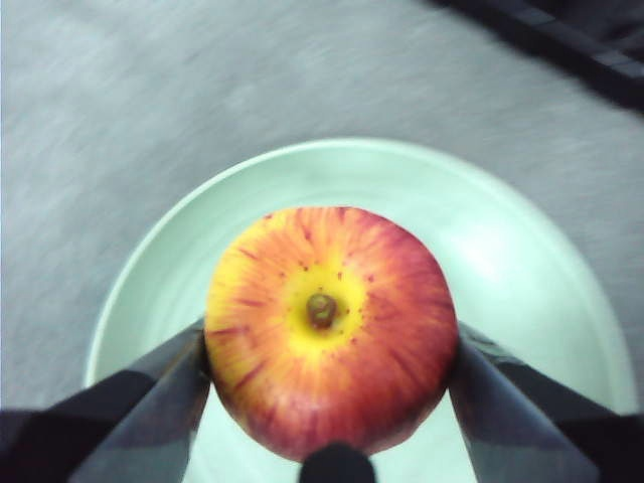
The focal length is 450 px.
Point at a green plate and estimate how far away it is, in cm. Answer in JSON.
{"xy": [524, 287], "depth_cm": 20.0}
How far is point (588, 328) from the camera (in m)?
0.192
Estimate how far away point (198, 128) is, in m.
0.241
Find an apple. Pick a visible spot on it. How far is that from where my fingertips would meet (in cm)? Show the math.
Where the fingertips would meet: at (329, 327), depth ~ 13.4 cm
Apple: at (332, 334), depth ~ 10.0 cm
Ahead = object depth - fingertip depth = 10.0 - 13.4 = -3.4 cm
Right of the fingertips ~ 0.1 cm
Down from the fingertips ~ -0.5 cm
Total distance = sqrt(ahead**2 + right**2 + down**2) = sqrt((-3.4)**2 + 0.1**2 + (-0.5)**2) = 3.4 cm
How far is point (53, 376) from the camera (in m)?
0.193
